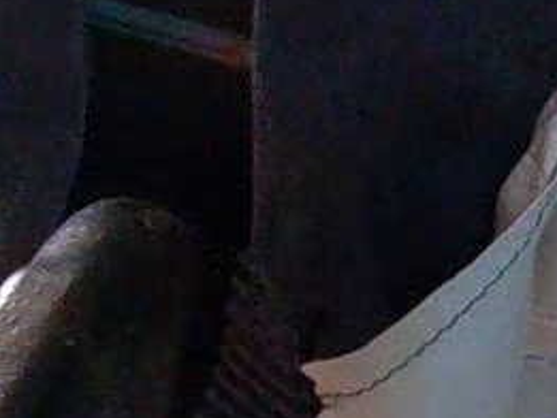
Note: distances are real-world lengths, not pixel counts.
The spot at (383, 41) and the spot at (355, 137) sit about 11mm from each other.
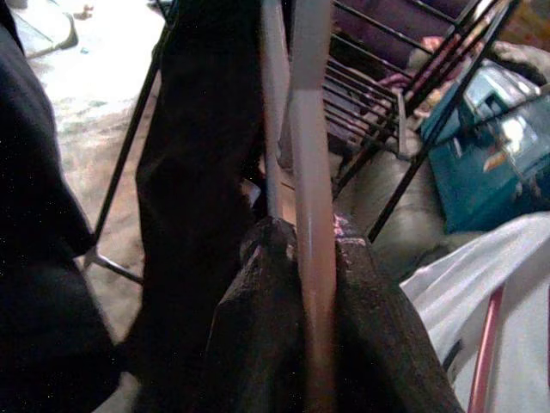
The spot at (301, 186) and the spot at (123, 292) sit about 854mm from each other.
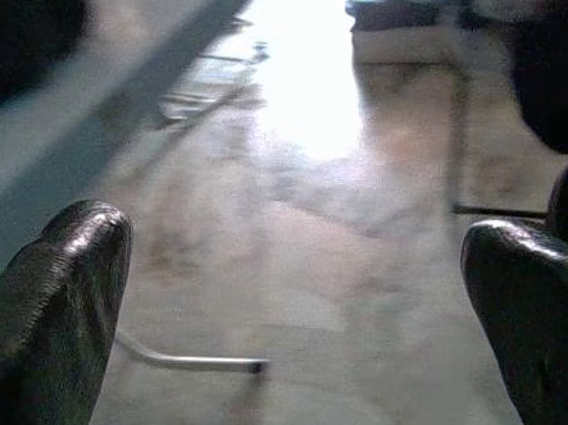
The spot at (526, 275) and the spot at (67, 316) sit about 67mm from each other.
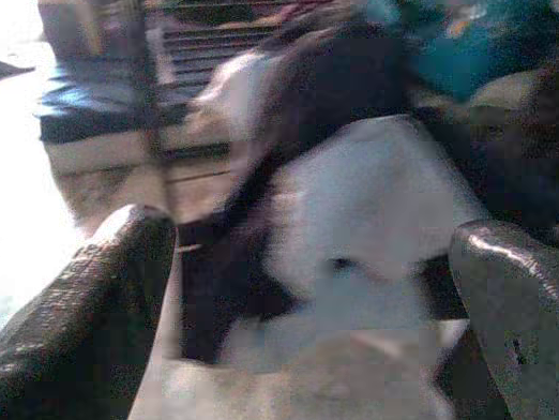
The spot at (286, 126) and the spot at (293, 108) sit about 14mm from each other.
